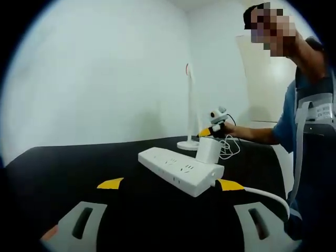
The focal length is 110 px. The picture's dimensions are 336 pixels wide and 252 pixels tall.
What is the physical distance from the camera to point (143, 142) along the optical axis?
653mm

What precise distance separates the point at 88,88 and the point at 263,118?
43.07 inches

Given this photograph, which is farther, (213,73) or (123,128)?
(213,73)

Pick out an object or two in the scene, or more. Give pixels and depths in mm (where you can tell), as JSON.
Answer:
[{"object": "white cord", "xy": [266, 193]}, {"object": "white desk lamp", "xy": [191, 112], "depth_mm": 559}, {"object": "white plug adapter", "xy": [208, 150], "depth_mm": 219}, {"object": "white power strip", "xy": [179, 171], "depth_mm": 199}, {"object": "black table", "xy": [78, 168], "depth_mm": 208}]

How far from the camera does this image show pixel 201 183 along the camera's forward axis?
0.158 meters

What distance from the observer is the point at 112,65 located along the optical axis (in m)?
0.507

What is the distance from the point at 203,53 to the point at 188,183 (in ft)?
3.798

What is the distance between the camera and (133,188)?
17.5cm

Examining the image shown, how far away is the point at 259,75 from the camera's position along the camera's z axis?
541 mm

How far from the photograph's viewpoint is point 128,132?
0.629 metres

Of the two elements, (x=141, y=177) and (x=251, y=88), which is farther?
(x=251, y=88)

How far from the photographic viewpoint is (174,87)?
0.846 m

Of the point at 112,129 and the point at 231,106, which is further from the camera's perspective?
the point at 231,106

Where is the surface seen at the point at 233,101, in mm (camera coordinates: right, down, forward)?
(488, -213, 756)

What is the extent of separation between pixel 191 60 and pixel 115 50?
774mm

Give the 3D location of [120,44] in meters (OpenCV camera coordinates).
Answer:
(-0.325, -0.546, 0.503)

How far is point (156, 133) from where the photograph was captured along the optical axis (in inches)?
30.26

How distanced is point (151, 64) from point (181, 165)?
0.726 m
